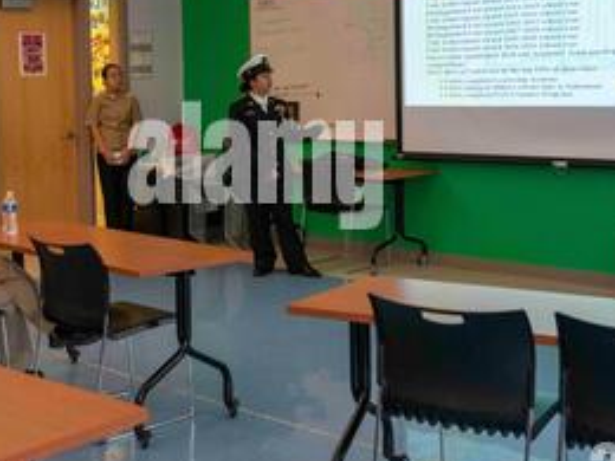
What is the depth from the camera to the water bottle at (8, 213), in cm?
512.7
